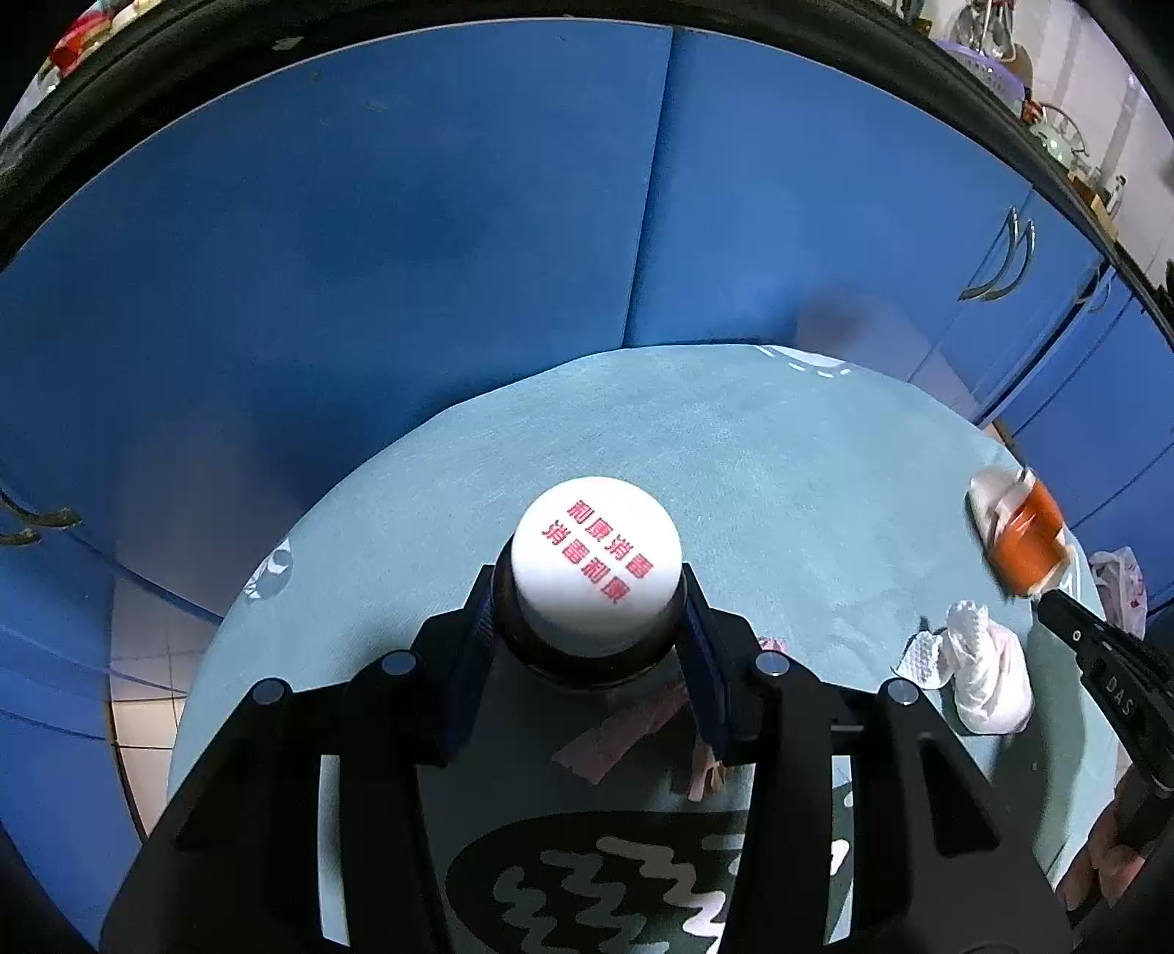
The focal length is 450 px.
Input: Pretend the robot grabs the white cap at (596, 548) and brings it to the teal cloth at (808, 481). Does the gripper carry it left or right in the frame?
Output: Right
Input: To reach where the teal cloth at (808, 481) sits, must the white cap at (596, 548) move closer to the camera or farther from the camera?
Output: Farther
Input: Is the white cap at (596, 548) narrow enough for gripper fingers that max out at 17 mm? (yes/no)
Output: No
